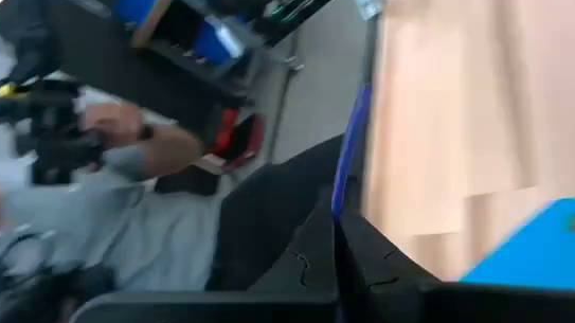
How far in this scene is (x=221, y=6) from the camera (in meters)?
0.609

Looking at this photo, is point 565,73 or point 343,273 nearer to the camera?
point 343,273

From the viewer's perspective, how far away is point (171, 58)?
105.60 inches

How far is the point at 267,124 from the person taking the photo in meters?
2.546

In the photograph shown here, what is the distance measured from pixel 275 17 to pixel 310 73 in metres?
1.719

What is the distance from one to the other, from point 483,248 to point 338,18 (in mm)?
2308

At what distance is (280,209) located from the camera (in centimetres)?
64.0

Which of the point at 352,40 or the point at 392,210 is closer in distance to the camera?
the point at 392,210

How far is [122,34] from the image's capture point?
254.1cm

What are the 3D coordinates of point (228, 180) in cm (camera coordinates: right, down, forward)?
(-46.5, 15.1, 271.8)

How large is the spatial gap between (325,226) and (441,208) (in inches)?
7.97

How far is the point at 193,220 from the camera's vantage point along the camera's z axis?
27.13 inches

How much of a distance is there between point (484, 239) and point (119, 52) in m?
2.746

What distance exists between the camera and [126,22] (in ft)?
8.248

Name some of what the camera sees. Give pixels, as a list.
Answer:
- cup (351, 145)
- person (109, 153)
- flat blue handle (543, 252)

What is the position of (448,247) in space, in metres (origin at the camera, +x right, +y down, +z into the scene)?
(0.116, 0.062, 0.244)

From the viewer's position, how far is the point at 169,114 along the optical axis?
8.257ft

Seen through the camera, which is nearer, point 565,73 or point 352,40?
point 565,73
